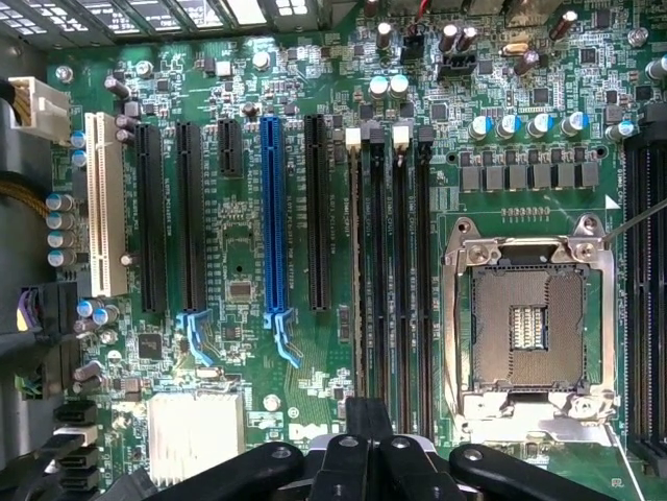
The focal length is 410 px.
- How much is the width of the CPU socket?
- 3.1 in.
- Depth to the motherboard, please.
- 7.9 in.
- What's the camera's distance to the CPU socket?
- 7.5 in.
